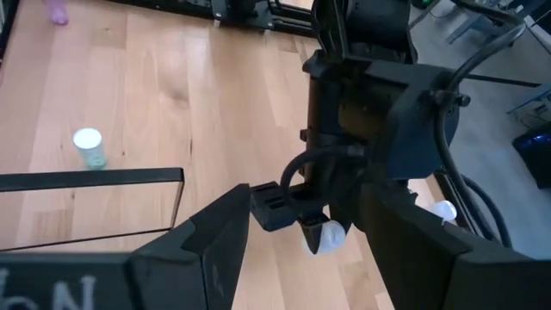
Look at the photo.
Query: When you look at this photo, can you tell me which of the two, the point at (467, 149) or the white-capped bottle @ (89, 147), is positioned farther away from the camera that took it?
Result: The farther one is the point at (467, 149).
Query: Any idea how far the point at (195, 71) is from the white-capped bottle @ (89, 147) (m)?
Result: 0.234m or so.
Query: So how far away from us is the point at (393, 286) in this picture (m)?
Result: The depth is 0.081m.
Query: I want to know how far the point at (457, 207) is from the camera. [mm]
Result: Roughly 548mm.
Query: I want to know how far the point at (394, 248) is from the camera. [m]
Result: Looks like 0.080m.
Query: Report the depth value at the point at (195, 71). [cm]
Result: About 47.8cm.
